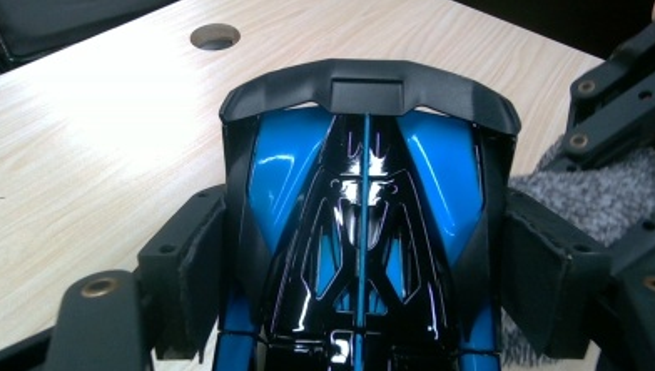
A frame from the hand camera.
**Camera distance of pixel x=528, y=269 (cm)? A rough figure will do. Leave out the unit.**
7

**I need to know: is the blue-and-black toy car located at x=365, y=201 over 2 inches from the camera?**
Yes.

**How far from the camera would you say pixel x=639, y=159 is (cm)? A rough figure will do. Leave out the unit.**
13

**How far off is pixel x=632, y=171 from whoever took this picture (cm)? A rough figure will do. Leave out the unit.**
13

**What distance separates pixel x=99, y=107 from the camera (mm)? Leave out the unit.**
290

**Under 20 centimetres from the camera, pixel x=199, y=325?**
Yes.

